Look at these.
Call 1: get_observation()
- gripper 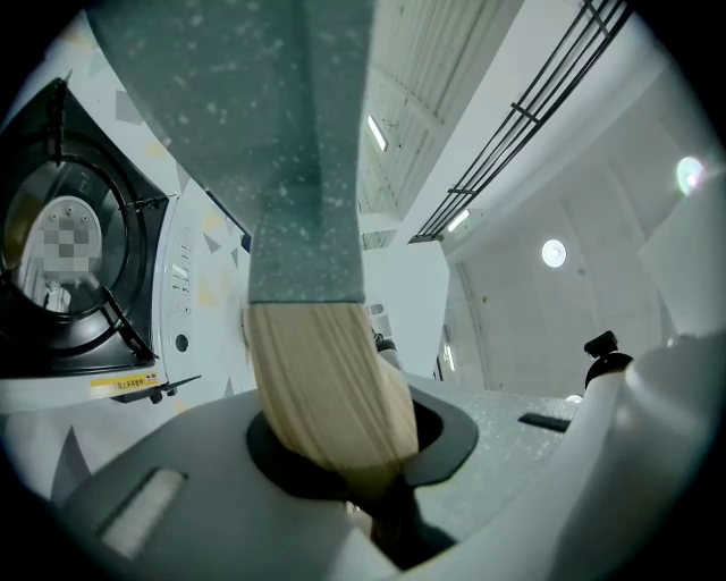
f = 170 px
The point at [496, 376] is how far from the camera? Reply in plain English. The point at [496, 376] sits about 4.62 m away.
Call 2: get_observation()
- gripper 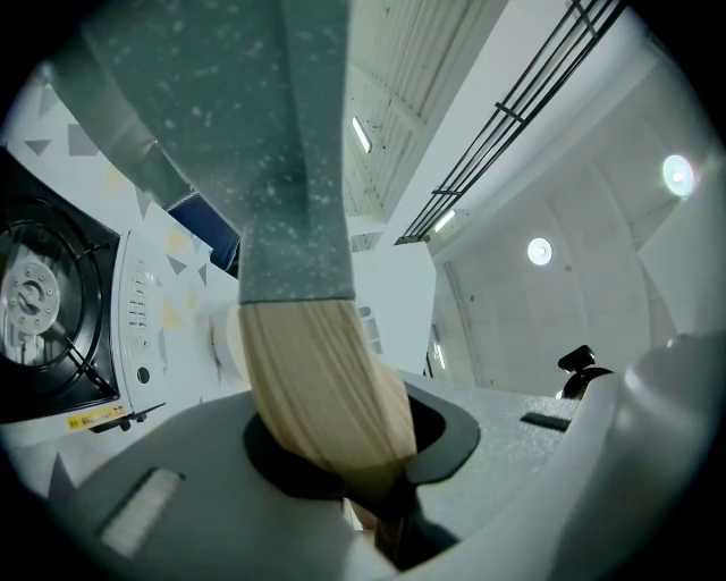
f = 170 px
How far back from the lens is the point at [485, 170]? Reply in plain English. Its depth is about 1.94 m.
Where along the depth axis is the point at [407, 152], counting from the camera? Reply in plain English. Approximately 2.07 m.
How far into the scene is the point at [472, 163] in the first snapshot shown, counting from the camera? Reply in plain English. Approximately 1.79 m.
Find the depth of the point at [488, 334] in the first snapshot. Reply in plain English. I'd estimate 4.98 m.
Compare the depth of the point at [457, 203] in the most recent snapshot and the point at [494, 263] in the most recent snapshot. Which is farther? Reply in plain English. The point at [494, 263] in the most recent snapshot, it's more distant.
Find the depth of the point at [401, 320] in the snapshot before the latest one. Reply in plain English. Estimated at 3.32 m.
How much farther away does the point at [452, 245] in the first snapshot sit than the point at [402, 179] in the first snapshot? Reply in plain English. Approximately 2.12 m.
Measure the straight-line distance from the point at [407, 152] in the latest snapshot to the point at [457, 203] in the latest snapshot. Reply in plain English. Straight line: 1.67 m.
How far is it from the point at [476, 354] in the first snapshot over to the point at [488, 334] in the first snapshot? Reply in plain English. Close to 1.07 m.
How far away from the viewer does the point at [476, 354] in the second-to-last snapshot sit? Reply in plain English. Approximately 5.52 m.
